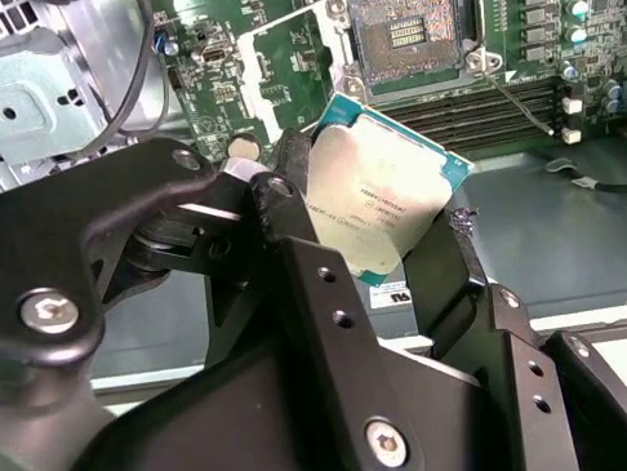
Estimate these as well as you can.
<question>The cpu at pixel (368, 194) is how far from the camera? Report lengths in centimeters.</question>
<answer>14.7</answer>
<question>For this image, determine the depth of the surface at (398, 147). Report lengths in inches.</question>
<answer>5.5</answer>
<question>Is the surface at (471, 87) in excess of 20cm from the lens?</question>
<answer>Yes</answer>
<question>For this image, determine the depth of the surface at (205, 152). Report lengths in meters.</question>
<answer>0.338</answer>
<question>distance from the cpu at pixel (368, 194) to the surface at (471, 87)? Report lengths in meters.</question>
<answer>0.188</answer>
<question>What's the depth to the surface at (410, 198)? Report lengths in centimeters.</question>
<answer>14.7</answer>
